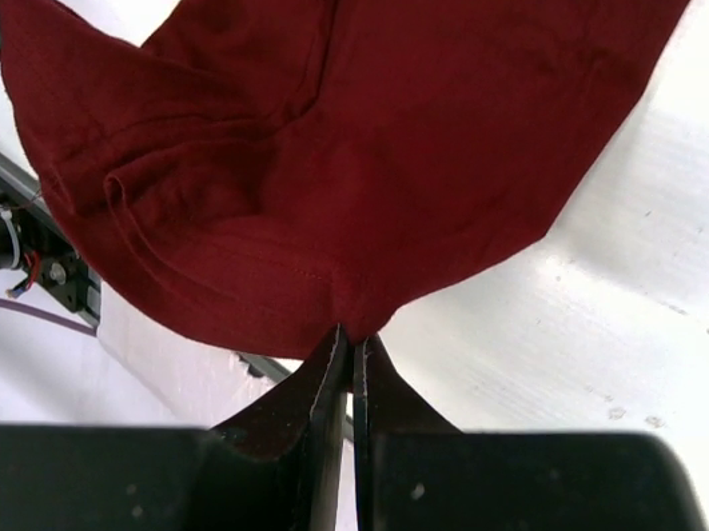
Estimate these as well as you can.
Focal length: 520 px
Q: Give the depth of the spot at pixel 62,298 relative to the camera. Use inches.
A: 18.7
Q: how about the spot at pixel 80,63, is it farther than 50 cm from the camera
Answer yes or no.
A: No.
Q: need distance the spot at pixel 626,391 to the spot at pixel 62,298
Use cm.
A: 45.8
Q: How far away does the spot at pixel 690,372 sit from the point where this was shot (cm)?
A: 20.5
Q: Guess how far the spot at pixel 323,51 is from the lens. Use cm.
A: 25.4
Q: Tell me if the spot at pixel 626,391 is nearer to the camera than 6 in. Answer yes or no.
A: No.
